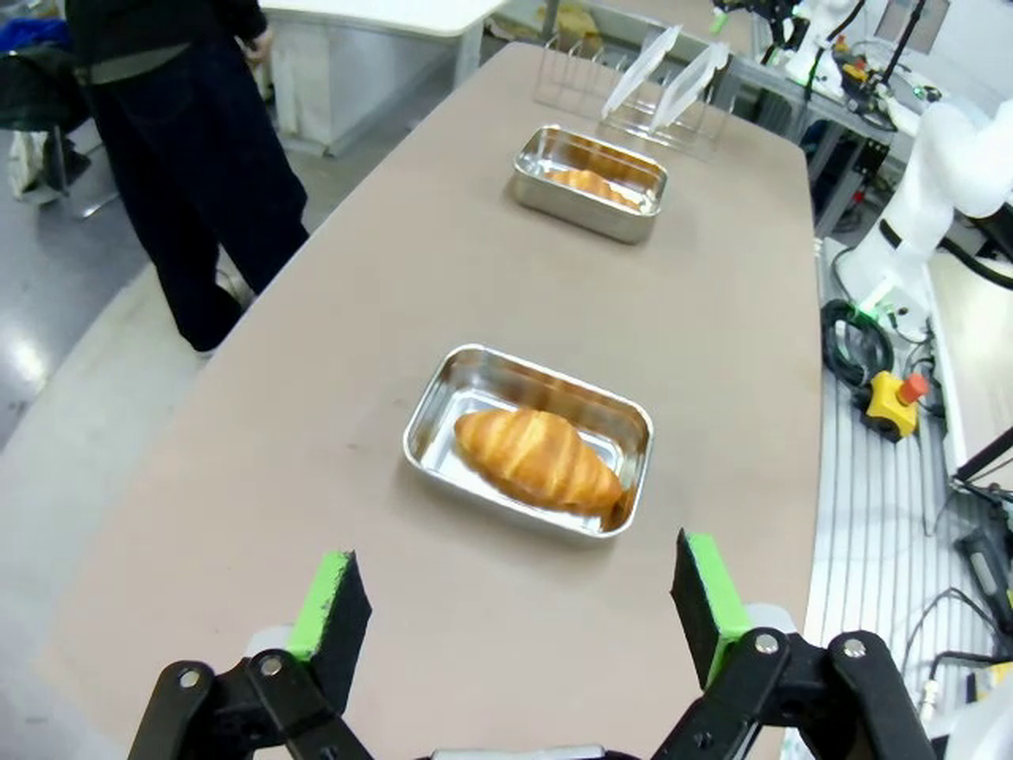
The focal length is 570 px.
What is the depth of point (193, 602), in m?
0.378
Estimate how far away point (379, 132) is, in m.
2.218
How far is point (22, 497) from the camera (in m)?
1.191
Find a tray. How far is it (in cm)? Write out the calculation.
Position in the image: (477, 379)
Opposite edges: (505, 512), (558, 374)
Size in the image = √((558 - 505)² + (512 - 374)²) = 148 px
Physical size ≈ 12.2 cm
Depth = focal length · physical size / size in the image = 570 · 12.2 / 148 = 47.0 cm
